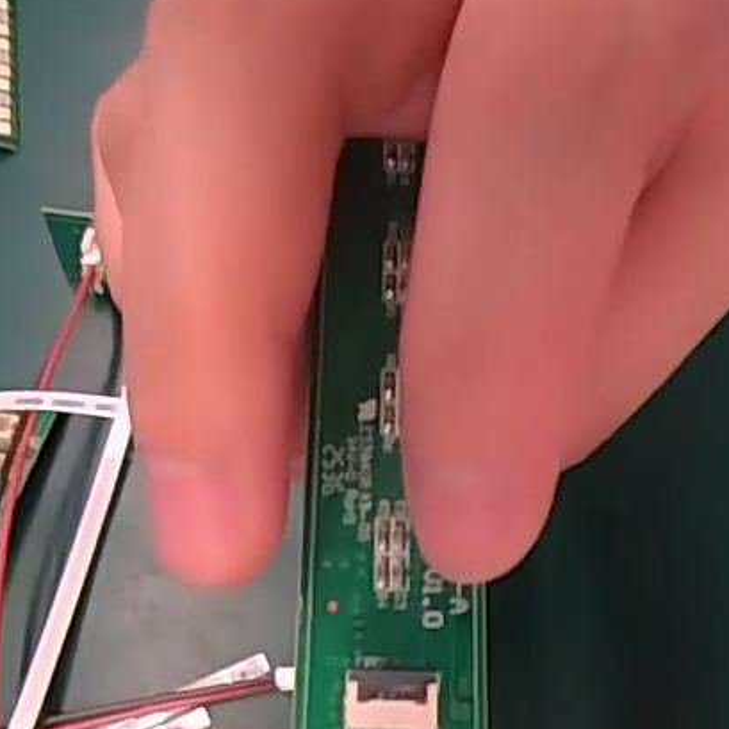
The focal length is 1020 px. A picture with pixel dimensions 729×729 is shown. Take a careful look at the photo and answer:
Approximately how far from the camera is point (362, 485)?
0.323 feet

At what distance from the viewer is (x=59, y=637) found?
7.75 inches

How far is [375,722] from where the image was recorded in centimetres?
8.8

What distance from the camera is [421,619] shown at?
0.09 m

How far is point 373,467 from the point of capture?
9.9cm

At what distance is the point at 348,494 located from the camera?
0.10m

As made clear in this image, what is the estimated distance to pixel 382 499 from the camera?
3.86 inches

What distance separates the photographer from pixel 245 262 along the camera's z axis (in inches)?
3.22
